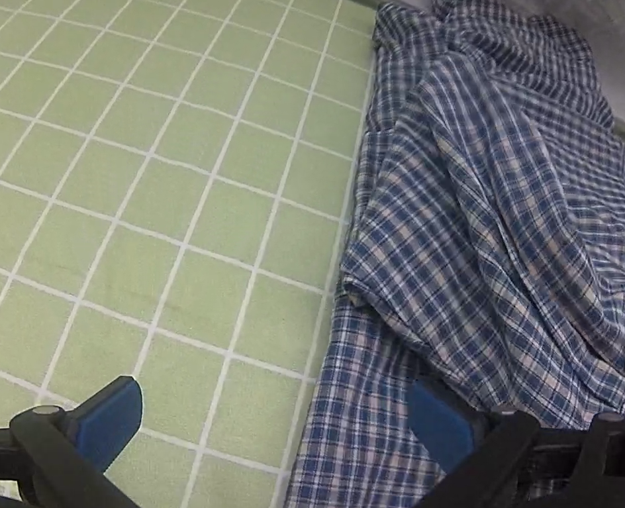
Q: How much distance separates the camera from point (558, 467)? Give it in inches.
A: 3.4 inches or so.
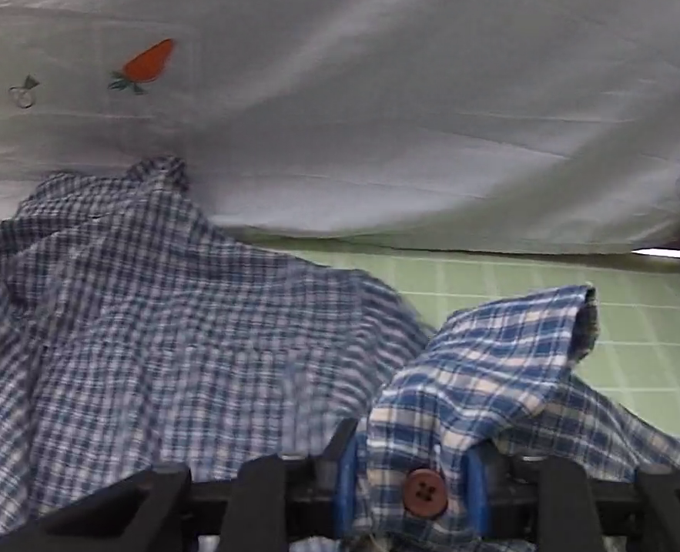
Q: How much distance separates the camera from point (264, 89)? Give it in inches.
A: 16.1 inches or so.
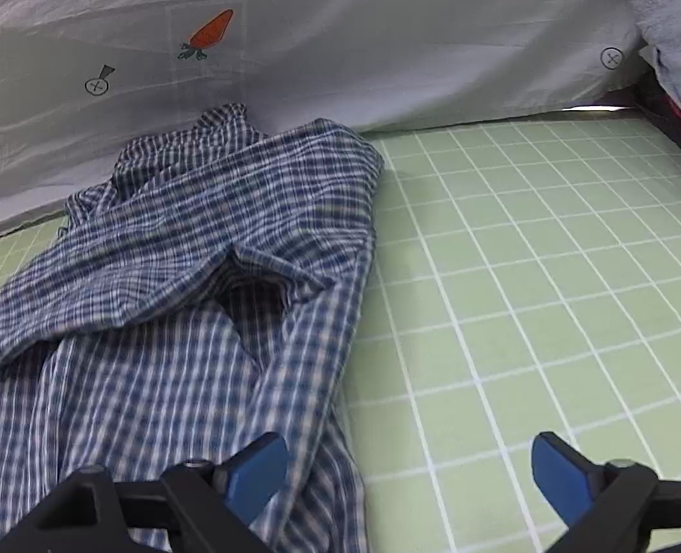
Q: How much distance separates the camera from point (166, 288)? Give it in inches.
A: 10.9 inches or so.
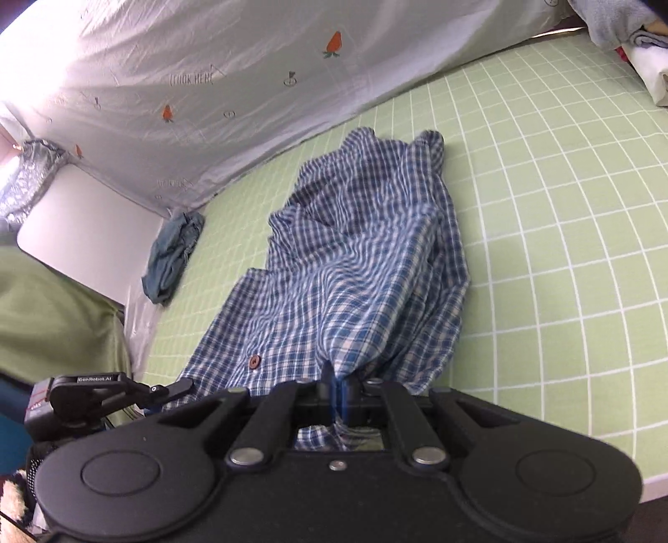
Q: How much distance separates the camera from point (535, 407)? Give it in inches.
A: 7.5 inches or so.
